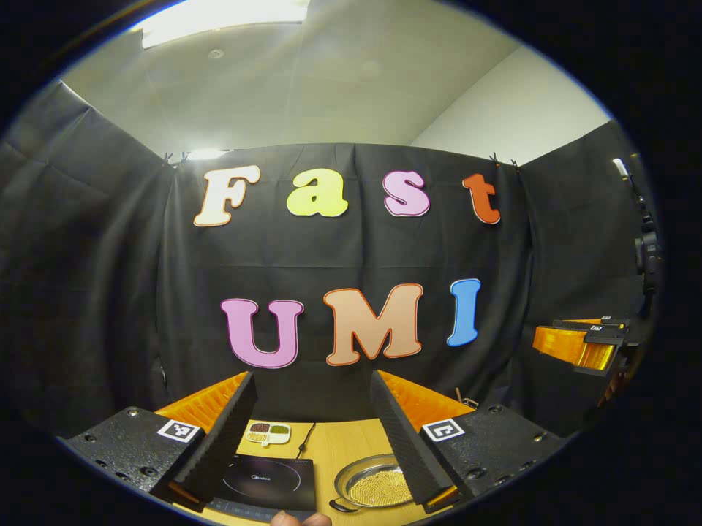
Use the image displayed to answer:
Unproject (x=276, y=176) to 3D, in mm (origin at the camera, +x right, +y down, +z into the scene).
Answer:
(-274, -379, 800)

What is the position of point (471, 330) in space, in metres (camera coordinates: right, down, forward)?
(0.471, 0.285, 0.778)

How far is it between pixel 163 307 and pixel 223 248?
37.3 centimetres

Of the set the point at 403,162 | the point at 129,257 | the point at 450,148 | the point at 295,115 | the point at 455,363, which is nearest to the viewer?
the point at 129,257

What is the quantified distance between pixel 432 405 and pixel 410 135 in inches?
89.12

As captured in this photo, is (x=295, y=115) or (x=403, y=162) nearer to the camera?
(x=403, y=162)

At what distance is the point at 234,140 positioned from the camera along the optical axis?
5.706ft

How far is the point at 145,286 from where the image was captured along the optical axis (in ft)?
2.044

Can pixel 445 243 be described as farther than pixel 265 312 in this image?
Yes

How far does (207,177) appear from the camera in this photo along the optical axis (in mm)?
786

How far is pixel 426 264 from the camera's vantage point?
2.544 feet

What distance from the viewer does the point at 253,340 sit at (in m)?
0.689

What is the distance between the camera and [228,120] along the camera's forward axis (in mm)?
1455

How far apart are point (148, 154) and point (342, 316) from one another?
110.1cm

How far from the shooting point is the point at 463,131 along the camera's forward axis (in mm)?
1132

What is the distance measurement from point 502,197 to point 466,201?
0.226m

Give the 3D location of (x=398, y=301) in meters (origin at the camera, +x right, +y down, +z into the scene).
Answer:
(0.159, 0.140, 0.744)

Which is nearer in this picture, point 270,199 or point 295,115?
point 270,199

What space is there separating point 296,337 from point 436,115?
81.07 inches

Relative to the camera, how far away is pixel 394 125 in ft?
5.491

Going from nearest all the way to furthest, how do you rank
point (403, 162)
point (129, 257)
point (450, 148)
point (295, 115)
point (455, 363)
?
point (129, 257) → point (455, 363) → point (403, 162) → point (450, 148) → point (295, 115)

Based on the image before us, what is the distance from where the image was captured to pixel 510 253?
82.0 centimetres

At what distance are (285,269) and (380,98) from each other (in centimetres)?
168.3
